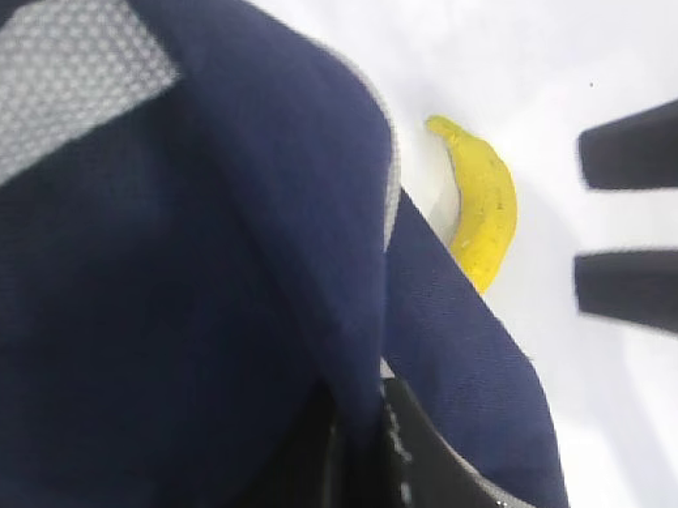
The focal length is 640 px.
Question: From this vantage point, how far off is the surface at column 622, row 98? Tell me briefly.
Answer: It's 59.4 centimetres away.

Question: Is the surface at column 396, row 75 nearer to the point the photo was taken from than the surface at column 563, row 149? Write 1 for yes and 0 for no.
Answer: 1

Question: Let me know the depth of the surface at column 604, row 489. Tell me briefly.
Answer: Its depth is about 44.7 centimetres.

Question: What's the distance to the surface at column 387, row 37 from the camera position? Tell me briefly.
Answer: It's about 44.8 centimetres away.

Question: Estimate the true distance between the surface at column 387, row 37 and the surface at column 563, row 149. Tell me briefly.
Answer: Best guess: 18.0 centimetres.

